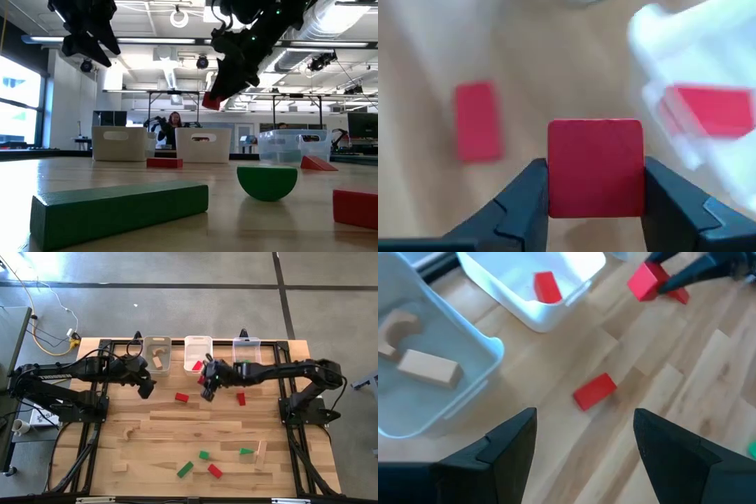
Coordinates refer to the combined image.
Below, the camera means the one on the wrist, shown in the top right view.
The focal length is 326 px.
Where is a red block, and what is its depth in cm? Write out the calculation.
Location: (594, 168)
Endpoints: (595, 120), (597, 217)
Apparent size = √((597 - 595)² + (217 - 120)²) = 97 px
Real size ≈ 3.0 cm
Distance from the camera = focal length × real size / apparent size = 326 × 3.0 / 97 = 10.1 cm
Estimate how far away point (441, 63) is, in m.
0.282
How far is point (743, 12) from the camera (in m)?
0.277
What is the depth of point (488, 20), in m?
0.300
